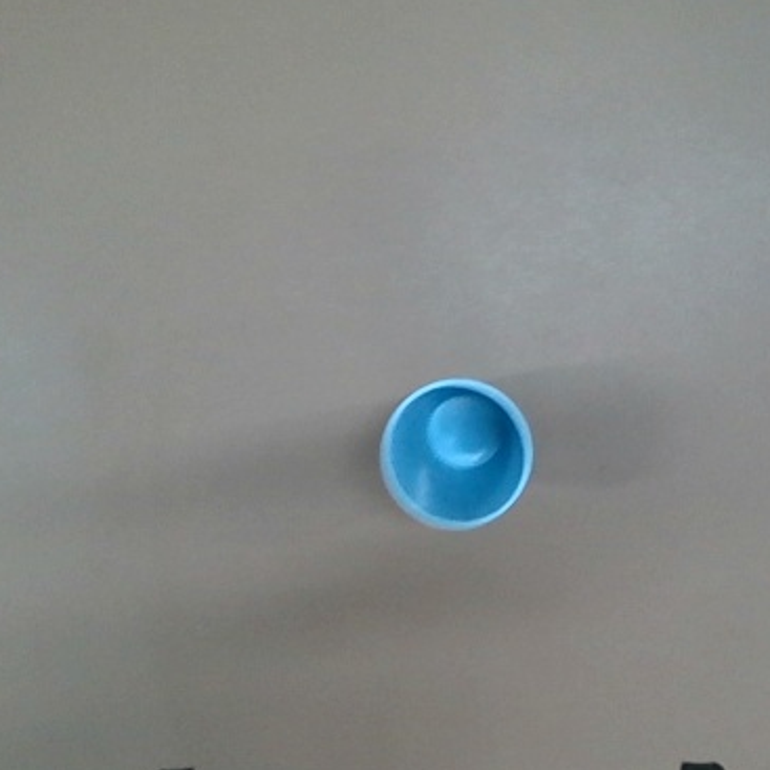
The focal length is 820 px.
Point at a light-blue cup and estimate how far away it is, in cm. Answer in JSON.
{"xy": [458, 450], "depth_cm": 52.6}
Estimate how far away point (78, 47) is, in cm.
49.2
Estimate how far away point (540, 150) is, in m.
0.502
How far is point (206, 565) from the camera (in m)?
0.554
